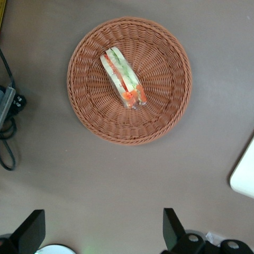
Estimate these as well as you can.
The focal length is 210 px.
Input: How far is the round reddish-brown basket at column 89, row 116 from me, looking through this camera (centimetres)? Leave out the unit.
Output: 53
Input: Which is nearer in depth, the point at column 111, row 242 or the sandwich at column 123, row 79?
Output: sandwich at column 123, row 79
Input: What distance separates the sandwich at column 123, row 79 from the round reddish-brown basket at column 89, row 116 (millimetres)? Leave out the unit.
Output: 153
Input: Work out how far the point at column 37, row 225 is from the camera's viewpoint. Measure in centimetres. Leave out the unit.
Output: 13
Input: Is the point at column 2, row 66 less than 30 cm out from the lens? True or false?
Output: false
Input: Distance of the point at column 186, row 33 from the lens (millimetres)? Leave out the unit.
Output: 500
